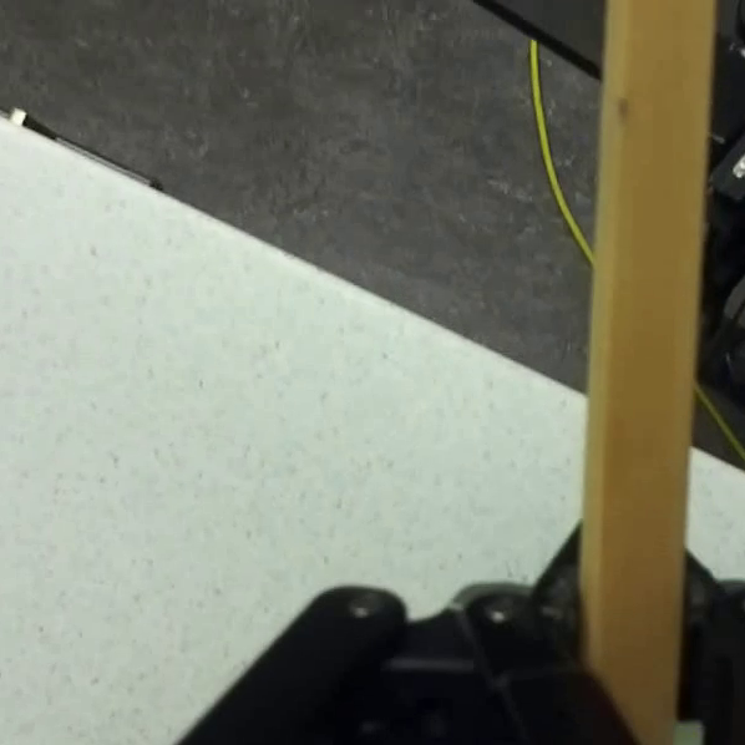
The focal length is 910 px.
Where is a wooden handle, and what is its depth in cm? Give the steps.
Pixel: (647, 627)
Edge pixels: (588, 379), (692, 385)
Size in the image = √((692 − 588)² + (385 − 379)²) = 104 px
Physical size ≈ 1.5 cm
Distance = focal length × physical size / size in the image = 910 × 1.5 / 104 = 13.1 cm
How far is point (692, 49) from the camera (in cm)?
12.9
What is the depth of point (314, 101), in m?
1.354
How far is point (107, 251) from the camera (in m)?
0.399
